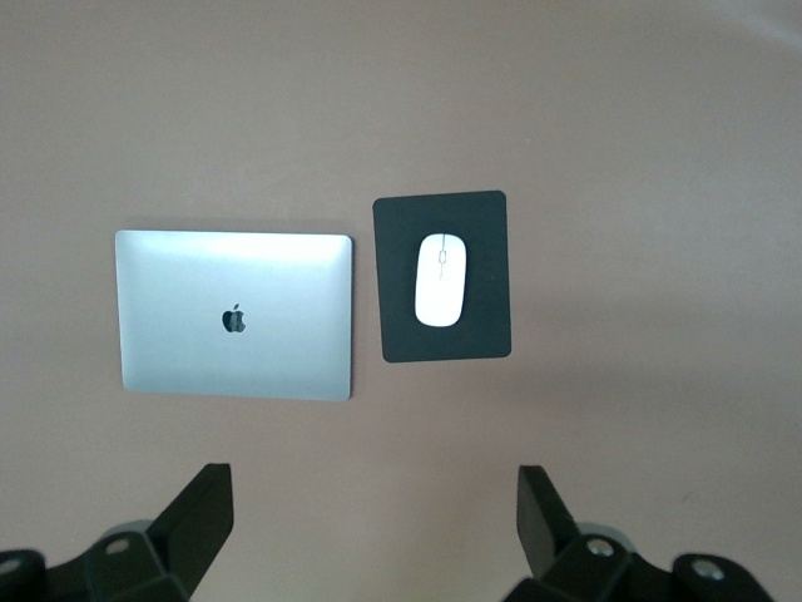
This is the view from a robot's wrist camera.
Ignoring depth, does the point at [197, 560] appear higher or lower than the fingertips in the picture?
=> lower
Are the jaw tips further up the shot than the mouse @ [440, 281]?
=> no
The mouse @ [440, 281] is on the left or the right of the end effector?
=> right
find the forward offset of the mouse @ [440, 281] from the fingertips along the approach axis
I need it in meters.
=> about 0.435 meters
